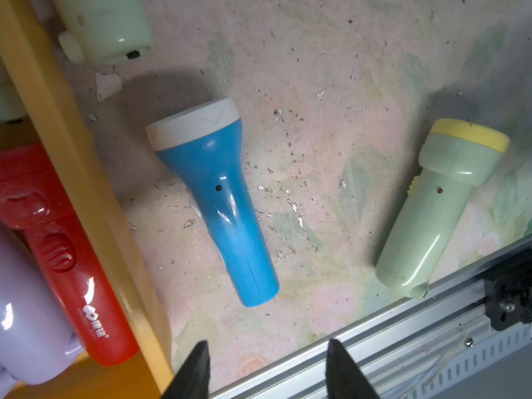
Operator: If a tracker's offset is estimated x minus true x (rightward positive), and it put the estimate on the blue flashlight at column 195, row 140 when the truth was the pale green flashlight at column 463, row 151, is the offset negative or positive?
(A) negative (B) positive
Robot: A
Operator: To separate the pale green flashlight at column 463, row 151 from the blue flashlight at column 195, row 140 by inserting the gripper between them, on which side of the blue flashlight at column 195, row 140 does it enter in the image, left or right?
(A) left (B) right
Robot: B
